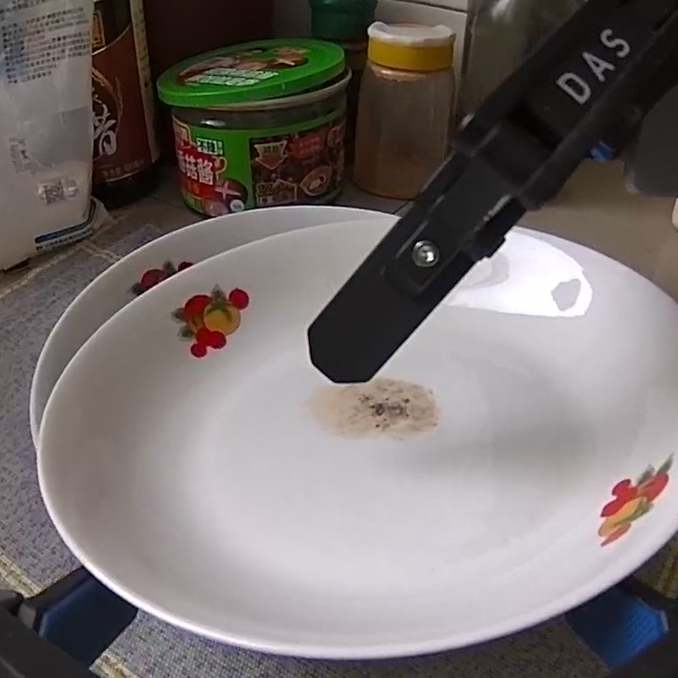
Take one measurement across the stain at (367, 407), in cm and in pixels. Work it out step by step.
Actual span ≈ 3.7 cm
Opposite edges: (310, 405), (438, 410)
Span in the image = √((438 − 310)² + (410 − 405)²) = 128 px
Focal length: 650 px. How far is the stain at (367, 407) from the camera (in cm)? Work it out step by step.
Distance from the camera = focal length × actual span ÷ span in the image = 650 × 3.7 ÷ 128 = 18.8 cm
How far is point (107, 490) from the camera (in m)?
0.142
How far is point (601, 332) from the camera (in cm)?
17.0
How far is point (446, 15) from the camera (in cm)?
34.0
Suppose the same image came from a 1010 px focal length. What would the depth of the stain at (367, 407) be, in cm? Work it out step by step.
Distance from the camera = focal length × actual span ÷ span in the image = 1010 × 3.7 ÷ 128 = 29.2 cm
